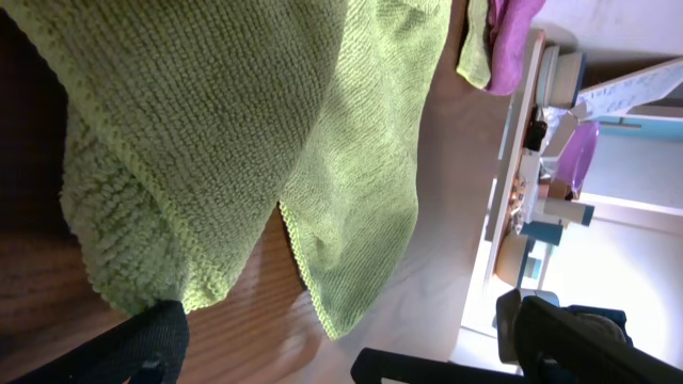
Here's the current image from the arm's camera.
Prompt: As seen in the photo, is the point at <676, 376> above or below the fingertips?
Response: below

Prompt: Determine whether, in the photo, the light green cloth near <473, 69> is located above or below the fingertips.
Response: above

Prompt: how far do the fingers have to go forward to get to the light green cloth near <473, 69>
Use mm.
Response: 320mm

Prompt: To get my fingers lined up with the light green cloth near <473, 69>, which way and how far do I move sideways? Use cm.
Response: 13.8cm to the right

